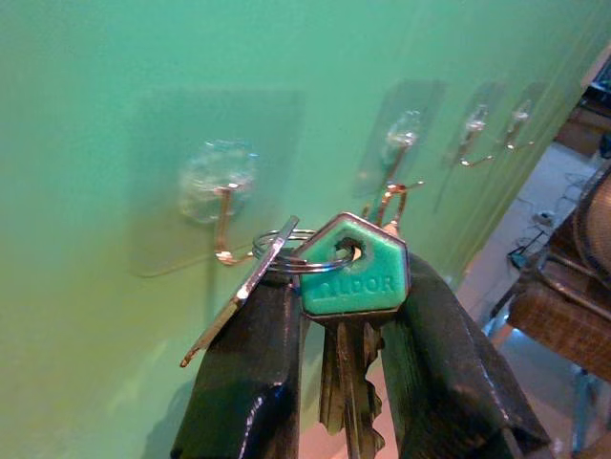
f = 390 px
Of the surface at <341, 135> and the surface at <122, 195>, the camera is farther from the surface at <341, 135>.
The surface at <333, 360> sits 9.2cm from the camera.
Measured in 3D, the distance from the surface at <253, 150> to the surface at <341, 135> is 5.0cm.
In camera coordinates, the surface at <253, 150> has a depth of 14.5cm.
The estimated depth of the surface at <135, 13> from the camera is 9.3cm.
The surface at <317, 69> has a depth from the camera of 14.5cm.
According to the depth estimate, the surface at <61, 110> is 9.4cm from the camera.
